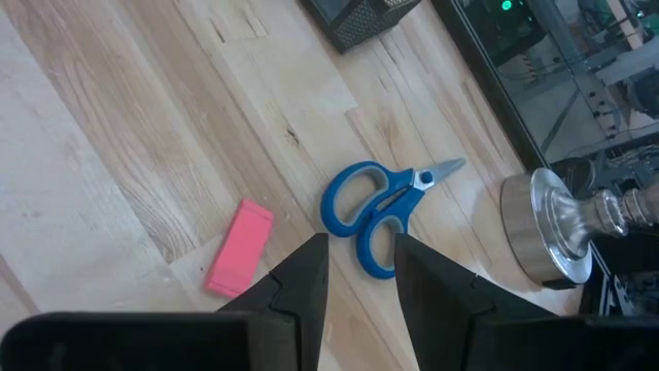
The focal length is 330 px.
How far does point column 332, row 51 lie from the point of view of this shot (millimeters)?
about 264 mm

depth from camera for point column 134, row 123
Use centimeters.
about 15.8 cm

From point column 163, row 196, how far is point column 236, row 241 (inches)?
about 1.6 in

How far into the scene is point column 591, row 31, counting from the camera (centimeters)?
about 239.8 cm

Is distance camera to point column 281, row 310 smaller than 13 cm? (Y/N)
Y

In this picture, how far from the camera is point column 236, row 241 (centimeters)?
about 16.4 cm

